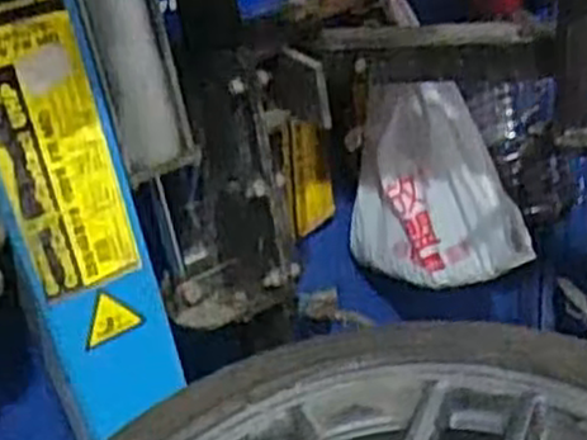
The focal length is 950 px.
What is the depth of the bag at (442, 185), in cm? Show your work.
Edge pixels: (440, 81), (440, 289)
Physical span: about 28.0 cm
Span in the image = 289 - 81 = 208 px
Depth = focal length * physical span / span in the image = 950 * 28.0 / 208 = 127.9 cm
